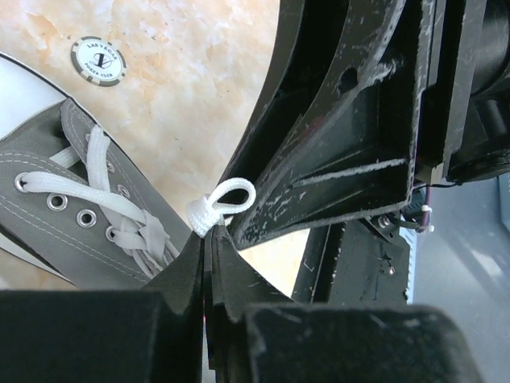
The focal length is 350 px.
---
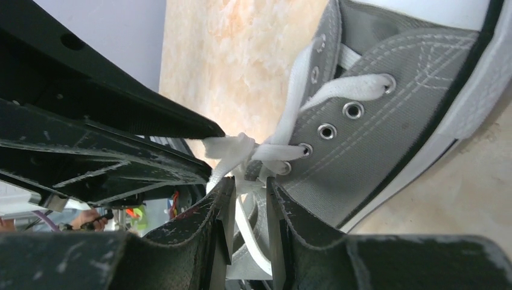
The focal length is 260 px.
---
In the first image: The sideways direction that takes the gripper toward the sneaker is left.
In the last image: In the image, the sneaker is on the right.
